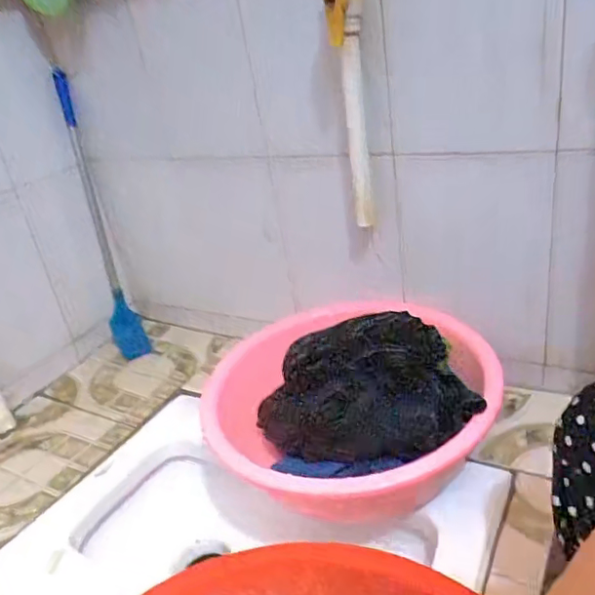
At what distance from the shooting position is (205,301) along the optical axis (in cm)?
114.6

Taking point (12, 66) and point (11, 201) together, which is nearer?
point (12, 66)

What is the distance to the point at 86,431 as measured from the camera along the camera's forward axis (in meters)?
0.917

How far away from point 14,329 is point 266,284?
19.92 inches

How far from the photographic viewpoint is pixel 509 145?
73.7 cm

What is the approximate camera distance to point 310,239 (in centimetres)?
98.8

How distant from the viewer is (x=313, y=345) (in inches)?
28.44

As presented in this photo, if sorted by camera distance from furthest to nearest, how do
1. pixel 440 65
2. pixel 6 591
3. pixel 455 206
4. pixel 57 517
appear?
pixel 455 206 → pixel 57 517 → pixel 6 591 → pixel 440 65

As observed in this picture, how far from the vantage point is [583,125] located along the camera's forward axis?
2.176 ft

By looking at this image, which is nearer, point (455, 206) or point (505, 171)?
point (505, 171)

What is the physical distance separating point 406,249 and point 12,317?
766mm

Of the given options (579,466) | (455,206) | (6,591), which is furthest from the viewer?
(455,206)

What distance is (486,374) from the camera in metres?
0.674

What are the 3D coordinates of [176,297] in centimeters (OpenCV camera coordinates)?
(-24.8, 0.1, 116.0)

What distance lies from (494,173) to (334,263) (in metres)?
0.329

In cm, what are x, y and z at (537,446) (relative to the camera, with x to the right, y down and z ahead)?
(31.2, 19.3, 73.7)

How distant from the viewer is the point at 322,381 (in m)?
0.713

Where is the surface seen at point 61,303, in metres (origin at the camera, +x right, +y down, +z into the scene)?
(-0.469, 0.013, 1.131)

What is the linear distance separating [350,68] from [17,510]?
74.4cm

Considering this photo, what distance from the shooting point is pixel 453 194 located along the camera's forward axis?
0.861 meters

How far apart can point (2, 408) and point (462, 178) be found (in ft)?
2.658

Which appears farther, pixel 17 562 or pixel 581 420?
pixel 17 562

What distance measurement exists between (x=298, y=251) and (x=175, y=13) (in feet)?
1.426
